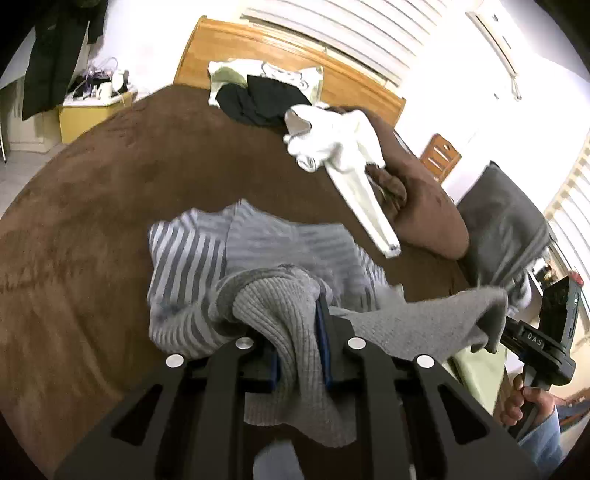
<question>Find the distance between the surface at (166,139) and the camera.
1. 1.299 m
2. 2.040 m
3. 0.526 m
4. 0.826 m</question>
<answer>3</answer>
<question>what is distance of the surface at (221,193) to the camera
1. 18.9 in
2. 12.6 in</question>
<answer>1</answer>
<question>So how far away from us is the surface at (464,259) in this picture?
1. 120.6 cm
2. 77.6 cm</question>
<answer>2</answer>
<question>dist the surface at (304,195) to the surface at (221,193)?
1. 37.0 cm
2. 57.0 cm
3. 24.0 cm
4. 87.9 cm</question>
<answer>3</answer>
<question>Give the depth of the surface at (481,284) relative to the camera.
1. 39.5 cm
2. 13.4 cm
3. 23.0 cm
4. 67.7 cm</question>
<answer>4</answer>
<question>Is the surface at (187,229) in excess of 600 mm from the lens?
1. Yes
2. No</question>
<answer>2</answer>
